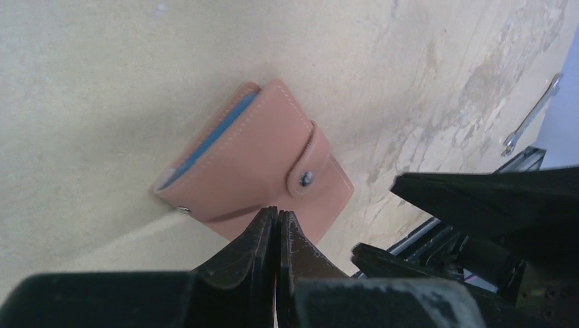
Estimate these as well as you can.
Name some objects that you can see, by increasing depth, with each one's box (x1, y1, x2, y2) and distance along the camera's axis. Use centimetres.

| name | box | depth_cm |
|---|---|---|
| pink leather wallet | [153, 80, 353, 243] | 14.8 |
| metal wrench | [502, 72, 563, 156] | 42.0 |

